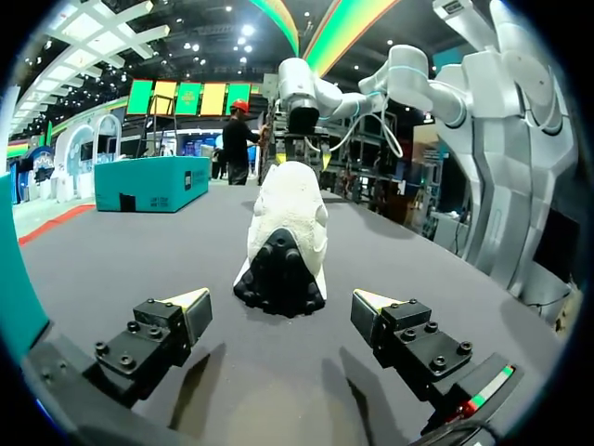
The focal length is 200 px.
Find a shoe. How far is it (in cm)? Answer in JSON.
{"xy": [281, 281], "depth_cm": 15.9}
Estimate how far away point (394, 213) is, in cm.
346.3
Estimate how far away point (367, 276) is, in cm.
23.7
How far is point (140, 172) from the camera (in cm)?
37.5
